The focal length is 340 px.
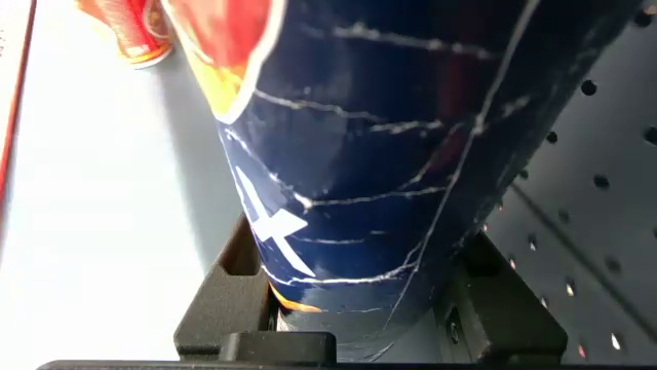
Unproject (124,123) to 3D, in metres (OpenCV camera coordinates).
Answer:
(-0.188, -0.056, 0.311)

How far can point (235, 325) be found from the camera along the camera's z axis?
7.6 cm

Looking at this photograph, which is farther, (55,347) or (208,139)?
(208,139)

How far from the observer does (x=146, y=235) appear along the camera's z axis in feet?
0.784

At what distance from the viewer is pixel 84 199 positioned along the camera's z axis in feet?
0.855

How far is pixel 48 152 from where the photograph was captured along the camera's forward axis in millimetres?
291

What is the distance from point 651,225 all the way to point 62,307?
31.0cm

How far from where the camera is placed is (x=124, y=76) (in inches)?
13.86

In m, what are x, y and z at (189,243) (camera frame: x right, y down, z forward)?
(-0.096, 0.041, 0.234)

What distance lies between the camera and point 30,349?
19.7cm

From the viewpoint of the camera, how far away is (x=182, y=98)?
1.070 ft

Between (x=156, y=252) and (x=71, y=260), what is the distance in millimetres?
59

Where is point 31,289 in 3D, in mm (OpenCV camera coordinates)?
(-195, 69, 219)

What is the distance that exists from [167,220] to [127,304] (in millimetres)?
62

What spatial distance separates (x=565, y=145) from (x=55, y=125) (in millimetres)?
396

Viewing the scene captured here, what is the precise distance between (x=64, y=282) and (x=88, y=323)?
0.126 feet

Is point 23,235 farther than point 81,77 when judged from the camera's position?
No

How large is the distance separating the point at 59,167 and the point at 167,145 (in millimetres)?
91

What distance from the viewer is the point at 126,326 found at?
0.202 meters

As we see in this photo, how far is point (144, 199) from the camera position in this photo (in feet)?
0.846
